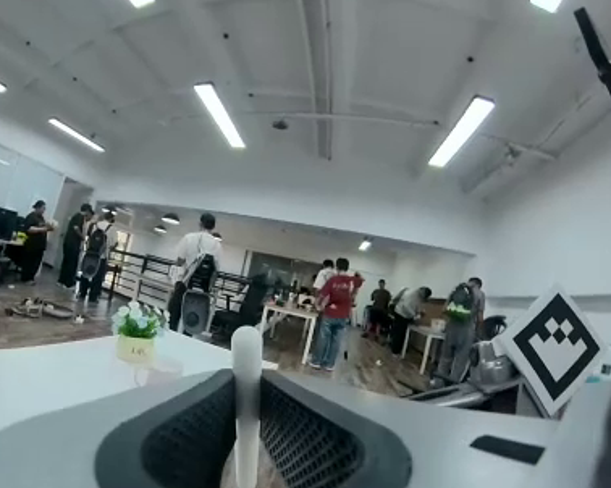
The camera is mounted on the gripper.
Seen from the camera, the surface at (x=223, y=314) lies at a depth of 11.6 feet.
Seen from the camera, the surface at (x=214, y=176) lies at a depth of 14.5 feet.
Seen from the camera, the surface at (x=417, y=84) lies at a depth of 8.6 feet.
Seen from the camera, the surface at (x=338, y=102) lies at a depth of 9.5 feet.
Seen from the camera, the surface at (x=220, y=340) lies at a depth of 10.9 feet.
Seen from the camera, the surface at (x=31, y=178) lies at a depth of 9.2 feet.
